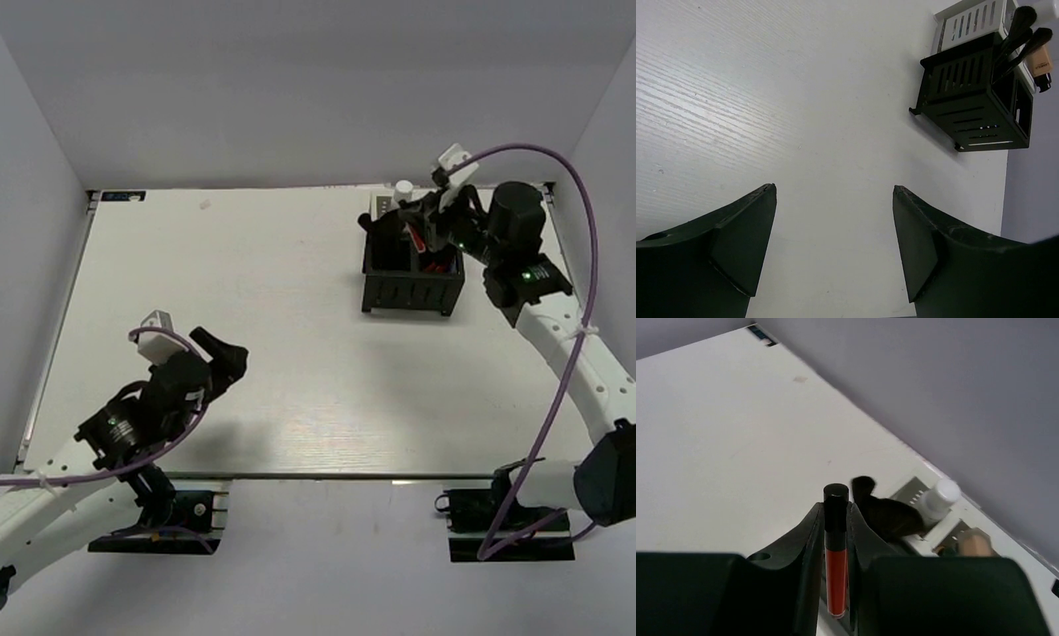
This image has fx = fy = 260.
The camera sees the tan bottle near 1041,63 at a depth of 46.8 cm.
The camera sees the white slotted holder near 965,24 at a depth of 44.8 cm.
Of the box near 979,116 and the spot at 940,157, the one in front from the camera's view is the box near 979,116.
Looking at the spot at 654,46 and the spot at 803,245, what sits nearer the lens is the spot at 654,46.
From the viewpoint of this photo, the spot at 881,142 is 40.8 cm away.
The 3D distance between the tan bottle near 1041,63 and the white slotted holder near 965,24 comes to 16.1 cm.
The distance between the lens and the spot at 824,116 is 34.2 cm.
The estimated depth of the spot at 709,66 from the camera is 25.6 cm.
